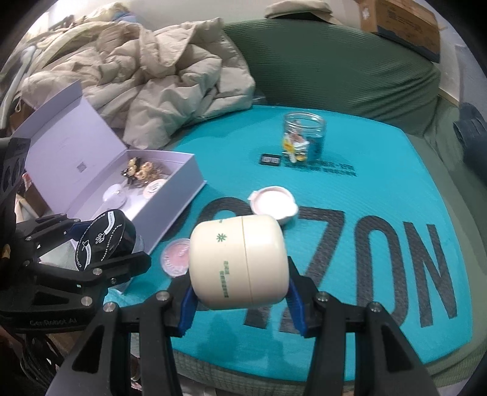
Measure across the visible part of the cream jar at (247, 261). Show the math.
Physical size ≈ 4.5 cm
Endpoints: (188, 268), (287, 257)
Size in pixels = √((287 - 188)² + (268 - 257)²) = 100 px
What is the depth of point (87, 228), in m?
0.129
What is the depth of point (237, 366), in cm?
13.8
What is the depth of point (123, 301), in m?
0.191
